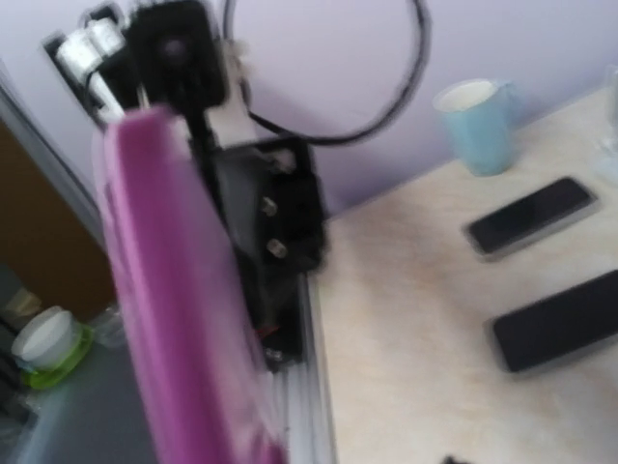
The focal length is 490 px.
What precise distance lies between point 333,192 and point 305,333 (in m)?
0.297

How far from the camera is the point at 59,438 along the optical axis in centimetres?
64.1

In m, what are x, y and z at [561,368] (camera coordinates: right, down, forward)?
(0.214, 0.114, 0.375)

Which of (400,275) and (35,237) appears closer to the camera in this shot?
(400,275)

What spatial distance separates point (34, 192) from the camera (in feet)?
4.317

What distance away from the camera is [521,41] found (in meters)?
0.692

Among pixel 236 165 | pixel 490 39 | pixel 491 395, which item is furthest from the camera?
pixel 490 39

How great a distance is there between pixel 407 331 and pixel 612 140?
0.333 m

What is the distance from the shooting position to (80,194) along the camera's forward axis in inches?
29.28

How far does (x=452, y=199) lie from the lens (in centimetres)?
64.9

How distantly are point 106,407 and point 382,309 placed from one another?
41.5 centimetres

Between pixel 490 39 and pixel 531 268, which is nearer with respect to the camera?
pixel 531 268

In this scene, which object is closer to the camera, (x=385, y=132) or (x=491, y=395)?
(x=491, y=395)

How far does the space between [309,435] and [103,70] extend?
364mm

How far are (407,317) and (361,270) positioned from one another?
0.399ft

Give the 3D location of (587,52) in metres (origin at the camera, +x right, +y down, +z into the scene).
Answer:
(0.457, -0.290, 0.704)

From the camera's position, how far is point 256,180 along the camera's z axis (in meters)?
0.201

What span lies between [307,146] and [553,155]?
0.502 metres

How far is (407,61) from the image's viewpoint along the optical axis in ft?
2.298

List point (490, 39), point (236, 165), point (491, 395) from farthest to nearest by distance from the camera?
point (490, 39) > point (491, 395) > point (236, 165)

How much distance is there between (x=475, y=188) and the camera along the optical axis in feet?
2.113

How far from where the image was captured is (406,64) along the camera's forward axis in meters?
0.702

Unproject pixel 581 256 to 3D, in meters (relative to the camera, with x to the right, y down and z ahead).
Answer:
(0.279, 0.024, 0.456)
